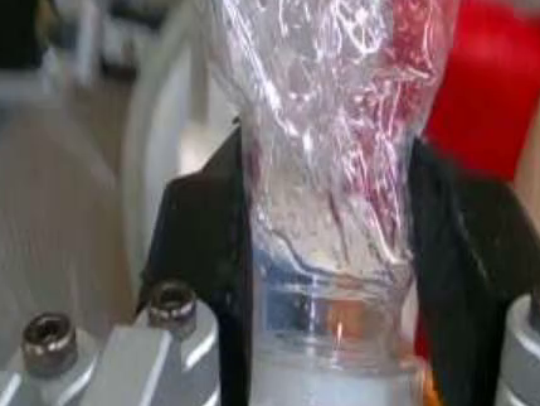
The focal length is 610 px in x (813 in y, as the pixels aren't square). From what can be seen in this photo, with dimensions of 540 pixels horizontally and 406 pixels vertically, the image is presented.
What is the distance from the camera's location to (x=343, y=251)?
0.379 ft

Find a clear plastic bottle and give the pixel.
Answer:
(335, 15)

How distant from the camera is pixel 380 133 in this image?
11.6 cm

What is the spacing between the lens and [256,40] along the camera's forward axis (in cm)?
11.2

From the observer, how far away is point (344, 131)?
0.115m

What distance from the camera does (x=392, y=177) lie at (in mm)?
117

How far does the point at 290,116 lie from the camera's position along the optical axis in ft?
0.373

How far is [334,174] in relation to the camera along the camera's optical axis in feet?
0.377

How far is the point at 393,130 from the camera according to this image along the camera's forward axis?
117 mm

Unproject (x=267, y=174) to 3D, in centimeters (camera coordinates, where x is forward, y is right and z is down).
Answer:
(11.5, -0.1, -0.4)
